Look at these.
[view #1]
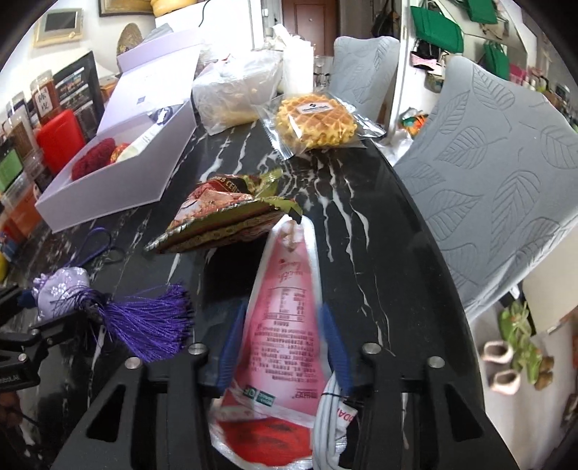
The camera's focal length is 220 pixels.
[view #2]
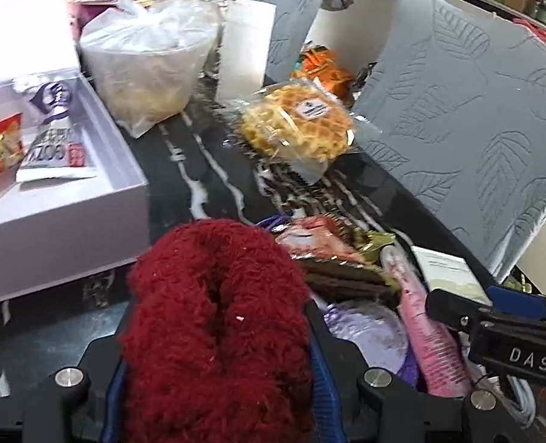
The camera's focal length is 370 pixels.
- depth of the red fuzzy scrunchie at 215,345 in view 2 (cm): 8.7
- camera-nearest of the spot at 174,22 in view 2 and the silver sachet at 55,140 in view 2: silver sachet at 55,140 in view 2
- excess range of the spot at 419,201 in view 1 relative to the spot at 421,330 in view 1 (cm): 28.6
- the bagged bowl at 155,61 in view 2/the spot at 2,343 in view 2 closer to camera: spot at 2,343 in view 2
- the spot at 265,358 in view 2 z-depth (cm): 8.7
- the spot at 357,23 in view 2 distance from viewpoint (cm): 209.8
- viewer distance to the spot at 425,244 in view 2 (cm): 30.2
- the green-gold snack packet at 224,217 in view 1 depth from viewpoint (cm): 11.1
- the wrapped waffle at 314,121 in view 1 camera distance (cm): 20.1
